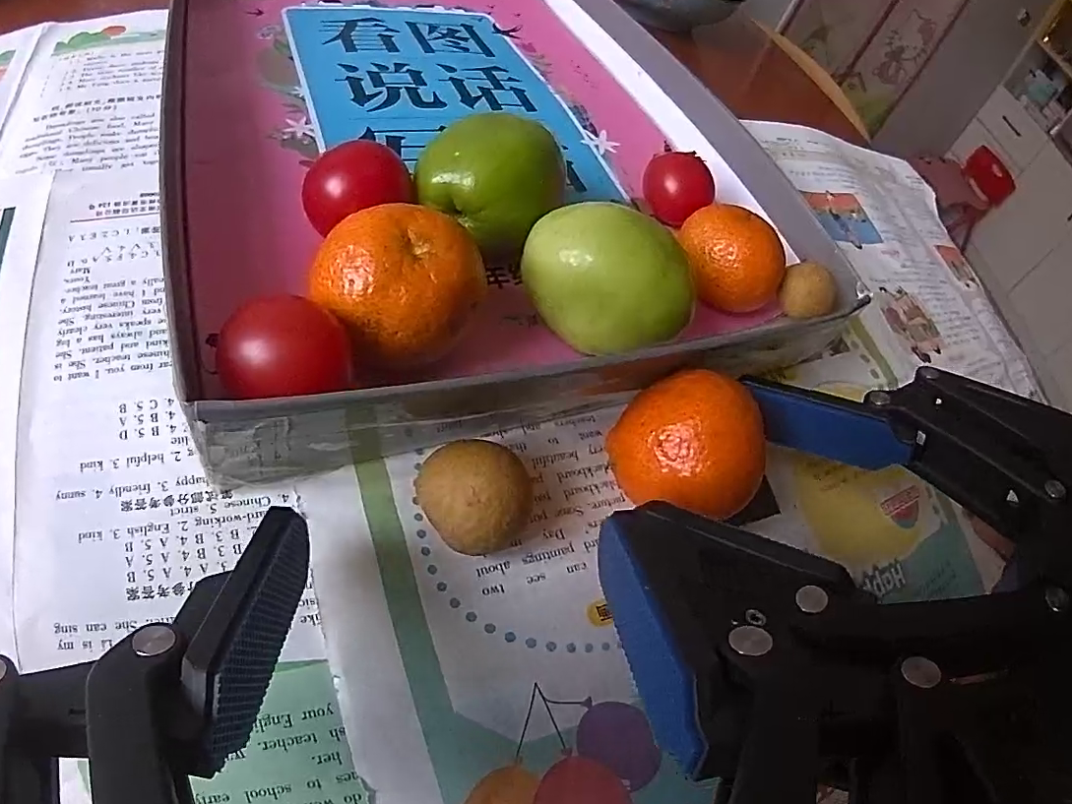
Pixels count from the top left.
Query: Would the tray at [310, 33] be cut away before the middle if you cropped the photo bit by bit from its right side?
Result: no
Query: Is the tray at [310, 33] closer to the image's right edge than to its left edge?
Result: no
